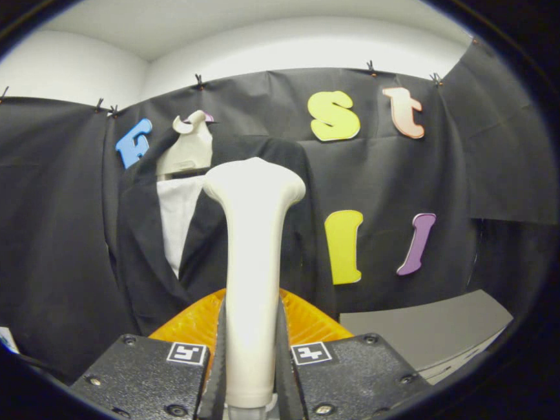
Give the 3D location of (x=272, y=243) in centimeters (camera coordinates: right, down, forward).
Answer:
(-0.4, 2.4, 12.9)

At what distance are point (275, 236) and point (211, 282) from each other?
0.228m

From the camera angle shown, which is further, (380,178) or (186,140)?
(380,178)

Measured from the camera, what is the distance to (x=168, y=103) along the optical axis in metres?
0.792

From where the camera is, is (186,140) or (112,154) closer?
(186,140)

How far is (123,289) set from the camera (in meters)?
0.357

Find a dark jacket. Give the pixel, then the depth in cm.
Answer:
[145, 249], 30.1 cm

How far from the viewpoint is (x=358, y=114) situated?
686 mm

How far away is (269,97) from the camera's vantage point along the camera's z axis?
2.373 ft

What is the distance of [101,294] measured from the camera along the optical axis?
642mm

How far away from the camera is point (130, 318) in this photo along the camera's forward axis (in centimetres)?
34.8

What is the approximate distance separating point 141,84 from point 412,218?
1849 millimetres

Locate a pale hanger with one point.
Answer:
[187, 146]

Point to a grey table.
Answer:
[429, 333]

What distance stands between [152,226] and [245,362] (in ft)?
1.066

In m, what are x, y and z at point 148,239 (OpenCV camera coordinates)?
(-0.228, 0.061, 0.310)

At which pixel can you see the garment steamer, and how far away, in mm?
[252,256], 121 mm

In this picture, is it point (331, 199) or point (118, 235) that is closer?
point (118, 235)

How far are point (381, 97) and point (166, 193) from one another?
0.862 m

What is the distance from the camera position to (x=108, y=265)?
744mm

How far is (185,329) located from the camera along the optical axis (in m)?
0.078
